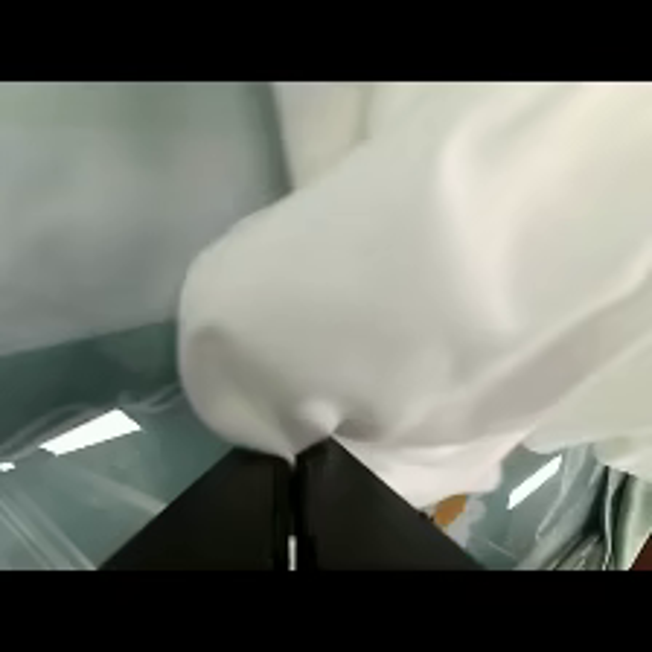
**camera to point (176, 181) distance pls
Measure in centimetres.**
about 14.3 cm

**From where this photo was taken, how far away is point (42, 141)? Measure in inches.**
about 4.7 in

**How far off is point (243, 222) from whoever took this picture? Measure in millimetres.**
about 163 mm

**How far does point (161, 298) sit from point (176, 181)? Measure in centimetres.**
about 2.6 cm

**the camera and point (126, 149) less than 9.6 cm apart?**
nope

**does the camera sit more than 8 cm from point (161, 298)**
yep

